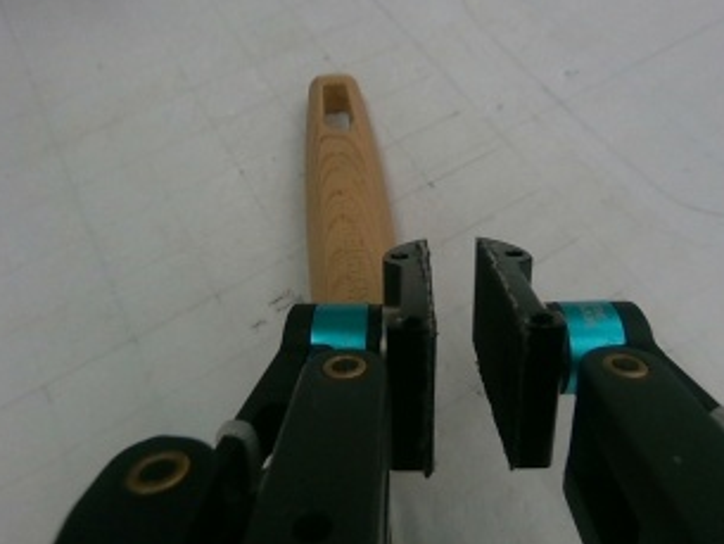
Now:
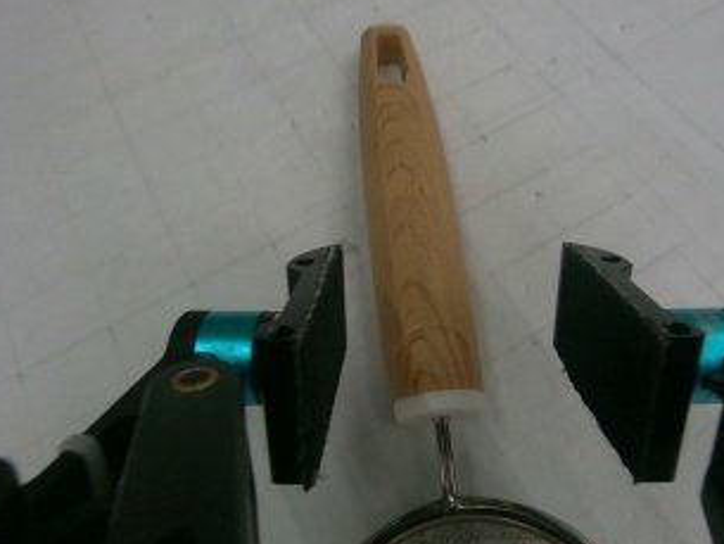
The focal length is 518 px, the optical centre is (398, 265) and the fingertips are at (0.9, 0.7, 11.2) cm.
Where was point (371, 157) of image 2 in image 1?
[313, 208]
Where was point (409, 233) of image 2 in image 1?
[347, 286]
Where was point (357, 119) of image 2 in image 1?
[303, 168]
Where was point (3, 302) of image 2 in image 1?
out of view
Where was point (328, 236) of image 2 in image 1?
[273, 287]
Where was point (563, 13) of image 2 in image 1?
[510, 60]
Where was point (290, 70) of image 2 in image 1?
[240, 118]
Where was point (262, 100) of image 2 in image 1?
[210, 149]
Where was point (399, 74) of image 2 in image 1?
[347, 122]
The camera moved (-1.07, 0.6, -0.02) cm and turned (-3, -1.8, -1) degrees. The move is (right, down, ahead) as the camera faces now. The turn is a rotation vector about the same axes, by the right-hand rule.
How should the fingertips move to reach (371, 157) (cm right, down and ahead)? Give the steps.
Match in image 1: (313, 208)
Lens distortion: small
With the camera's turn undone = (313, 208) rotated by (3, 1.8, 1) degrees = (330, 179)
Disparity in x = 330 − 371 = -41 px
Pixels from centre = 330 − 398 = -68 px
Depth = (focal length × move right − pixels from centre × move ahead) / disparity = (518 × (-1.07) − (-68) × (-0.02)) / (-41) = (-554.26 − 1.36) / (-41) = -555.62 / (-41) = 13.6 cm
Right of the camera = (x − centre x) × depth / focal length = (371 − 398) × 13.6 / 518 = -0.7 cm
Down from the camera = (y − centre y) × depth / focal length = (157 − 265) × 13.6 / 518 = -2.8 cm
From the fingertips = (right, down, depth) − fingertips = (-0.7, -2.8, 13.6) − (0.9, 0.7, 11.2) = (-1.6, -3.5, 2.4) cm
Would the fingertips close on that exact spot? no
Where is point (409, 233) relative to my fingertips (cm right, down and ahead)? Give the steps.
Match in image 1: (347, 286)
Lens distortion: small
With the camera's turn undone = (347, 286) rotated by (3, 1.8, 1) degrees = (363, 258)
Disparity in x = 363 − 409 = -46 px
Pixels from centre = 363 − 398 = -35 px
Depth = (focal length × move right − pixels from centre × move ahead) / disparity = (518 × (-1.07) − (-35) × (-0.02)) / (-46) = (-554.26 − 0.7) / (-46) = -554.96 / (-46) = 12.1 cm
Right of the camera = (x − centre x) × depth / focal length = (409 − 398) × 12.1 / 518 = 0.3 cm
Down from the camera = (y − centre y) × depth / focal length = (233 − 265) × 12.1 / 518 = -0.7 cm
From the fingertips = (right, down, depth) − fingertips = (0.3, -0.7, 12.1) − (0.9, 0.7, 11.2) = (-0.6, -1.4, 0.9) cm
Would the fingertips close on that exact spot? maybe
